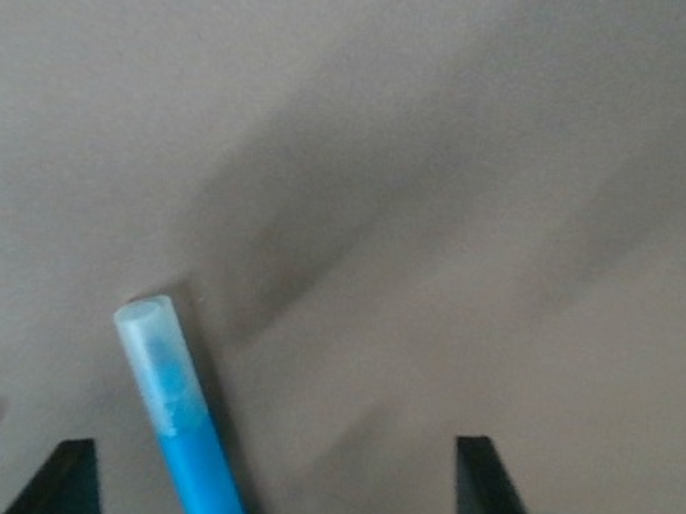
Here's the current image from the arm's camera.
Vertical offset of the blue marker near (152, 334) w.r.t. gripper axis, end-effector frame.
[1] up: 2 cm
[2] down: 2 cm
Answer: [1]
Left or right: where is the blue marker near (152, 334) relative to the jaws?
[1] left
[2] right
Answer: [1]
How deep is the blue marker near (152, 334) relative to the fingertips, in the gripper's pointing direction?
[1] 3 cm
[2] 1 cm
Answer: [1]
